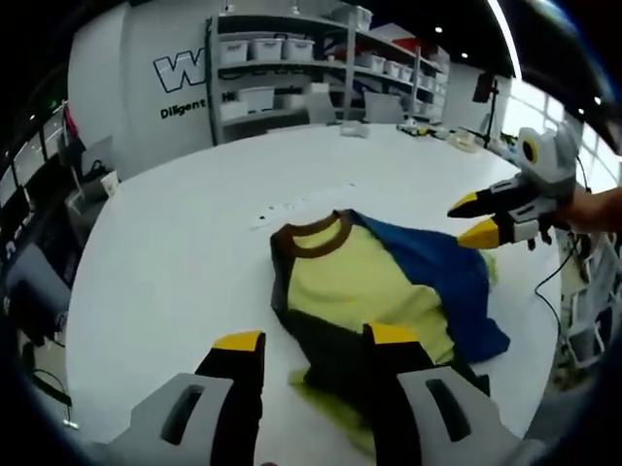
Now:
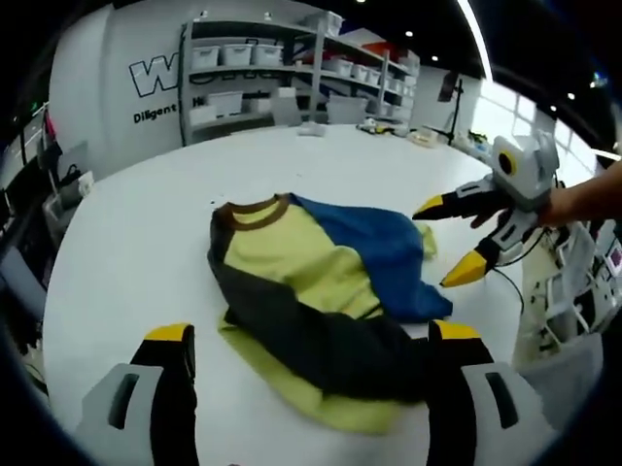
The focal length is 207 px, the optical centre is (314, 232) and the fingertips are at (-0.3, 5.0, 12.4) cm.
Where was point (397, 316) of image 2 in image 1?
[468, 359]
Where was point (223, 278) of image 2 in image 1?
[296, 327]
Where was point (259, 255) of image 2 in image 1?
[327, 293]
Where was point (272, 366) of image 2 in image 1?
[350, 419]
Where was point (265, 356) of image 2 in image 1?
[345, 411]
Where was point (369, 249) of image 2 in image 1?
[442, 283]
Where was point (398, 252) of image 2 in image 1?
[468, 287]
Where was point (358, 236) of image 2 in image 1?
[427, 266]
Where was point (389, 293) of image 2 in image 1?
[462, 335]
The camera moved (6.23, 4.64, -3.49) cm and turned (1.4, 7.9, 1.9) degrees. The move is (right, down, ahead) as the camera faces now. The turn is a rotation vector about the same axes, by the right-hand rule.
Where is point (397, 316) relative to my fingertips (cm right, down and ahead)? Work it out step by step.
In image 1: (468, 359)
Lens distortion: too large to triangulate
Depth ≈ 20.8 cm
Right of the camera ≈ 9.3 cm
Down from the camera ≈ 9.6 cm
From the fingertips = (right, down, depth) − fingertips = (9.3, 9.6, 20.8) − (-0.3, 5.0, 12.4) = (9.6, 4.6, 8.4) cm
Is that point where the fingertips would close? no
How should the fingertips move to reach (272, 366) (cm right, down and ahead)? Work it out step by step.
In image 1: (350, 419)
Lens distortion: too large to triangulate
Depth ≈ 16.6 cm
Right of the camera ≈ -4.1 cm
Down from the camera ≈ 12.9 cm
From the fingertips = (right, down, depth) − fingertips = (-4.1, 12.9, 16.6) − (-0.3, 5.0, 12.4) = (-3.8, 7.9, 4.2) cm
Is that point where the fingertips would close? no
